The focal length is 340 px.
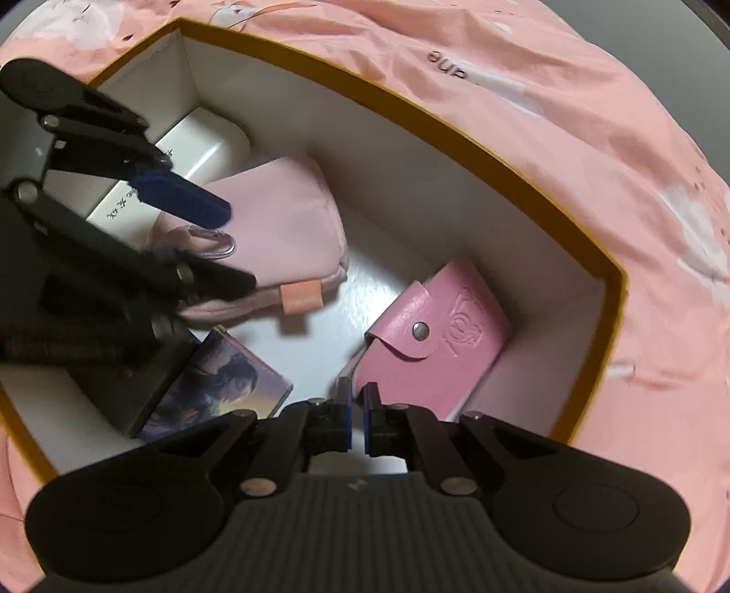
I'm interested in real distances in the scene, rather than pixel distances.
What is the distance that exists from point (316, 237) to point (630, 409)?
0.224 metres

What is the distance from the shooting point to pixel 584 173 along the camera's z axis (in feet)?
0.778

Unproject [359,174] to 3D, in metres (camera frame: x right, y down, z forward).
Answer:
(0.000, -0.078, 0.188)

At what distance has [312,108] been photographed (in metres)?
0.159

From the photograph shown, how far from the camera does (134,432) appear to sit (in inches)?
6.34

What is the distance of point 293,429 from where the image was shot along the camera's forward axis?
0.269 ft

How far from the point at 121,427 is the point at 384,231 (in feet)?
0.692

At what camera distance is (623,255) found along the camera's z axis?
0.242 metres

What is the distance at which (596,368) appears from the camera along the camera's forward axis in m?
0.108

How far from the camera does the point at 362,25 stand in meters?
0.269

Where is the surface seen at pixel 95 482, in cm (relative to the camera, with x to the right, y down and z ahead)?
(-5.2, 3.4, 4.6)

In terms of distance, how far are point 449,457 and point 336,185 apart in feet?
0.615

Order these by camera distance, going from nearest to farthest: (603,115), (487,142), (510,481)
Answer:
(510,481)
(487,142)
(603,115)

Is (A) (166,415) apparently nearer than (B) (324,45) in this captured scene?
Yes

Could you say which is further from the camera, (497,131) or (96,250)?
(497,131)

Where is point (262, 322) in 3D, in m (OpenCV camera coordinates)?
(-0.059, 0.008, 0.204)

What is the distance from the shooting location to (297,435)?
7.9 centimetres

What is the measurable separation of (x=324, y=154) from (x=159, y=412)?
7.11 inches

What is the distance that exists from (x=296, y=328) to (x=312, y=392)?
40 mm

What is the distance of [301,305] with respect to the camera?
0.176 m

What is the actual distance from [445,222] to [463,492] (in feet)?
0.494

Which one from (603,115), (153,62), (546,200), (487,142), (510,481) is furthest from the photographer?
(603,115)

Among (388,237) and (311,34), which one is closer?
(388,237)
